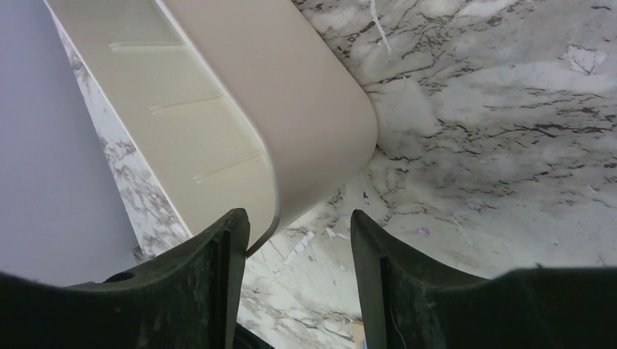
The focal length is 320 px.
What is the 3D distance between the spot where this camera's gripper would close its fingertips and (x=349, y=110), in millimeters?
56

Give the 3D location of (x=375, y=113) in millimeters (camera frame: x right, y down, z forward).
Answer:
(34, -33, 165)

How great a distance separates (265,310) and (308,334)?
0.199 ft

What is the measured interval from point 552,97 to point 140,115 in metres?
0.21

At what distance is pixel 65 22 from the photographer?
0.590ft

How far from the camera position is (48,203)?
1.725ft

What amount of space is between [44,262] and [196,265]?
63.1cm

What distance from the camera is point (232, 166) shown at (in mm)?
199

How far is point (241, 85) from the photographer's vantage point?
0.12m

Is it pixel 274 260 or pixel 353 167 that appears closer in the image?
pixel 353 167

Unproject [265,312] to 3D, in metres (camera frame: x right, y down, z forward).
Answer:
(-0.047, 0.143, 0.332)

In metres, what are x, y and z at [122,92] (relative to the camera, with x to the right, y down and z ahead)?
(-0.114, -0.051, 0.189)

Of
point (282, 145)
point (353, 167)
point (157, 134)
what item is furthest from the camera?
point (157, 134)

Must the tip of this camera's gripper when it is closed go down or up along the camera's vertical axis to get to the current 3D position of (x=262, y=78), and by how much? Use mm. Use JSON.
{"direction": "up", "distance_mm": 57}

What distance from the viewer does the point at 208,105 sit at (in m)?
0.21

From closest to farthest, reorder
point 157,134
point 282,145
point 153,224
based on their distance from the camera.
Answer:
1. point 282,145
2. point 157,134
3. point 153,224

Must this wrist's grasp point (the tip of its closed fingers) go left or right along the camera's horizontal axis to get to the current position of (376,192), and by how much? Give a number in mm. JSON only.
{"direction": "right", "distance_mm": 44}

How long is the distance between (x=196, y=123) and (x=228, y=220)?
0.10 meters

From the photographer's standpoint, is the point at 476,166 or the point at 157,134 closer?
the point at 476,166

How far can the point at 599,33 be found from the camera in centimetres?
10.2

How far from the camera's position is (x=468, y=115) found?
0.446 feet

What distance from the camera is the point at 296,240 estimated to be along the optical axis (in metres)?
0.25

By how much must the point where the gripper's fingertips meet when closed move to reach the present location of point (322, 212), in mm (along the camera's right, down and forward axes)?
(14, 6, 71)

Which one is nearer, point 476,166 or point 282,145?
point 282,145

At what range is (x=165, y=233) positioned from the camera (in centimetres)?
45.9

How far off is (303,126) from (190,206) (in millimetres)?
95

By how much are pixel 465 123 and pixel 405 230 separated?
0.07 m
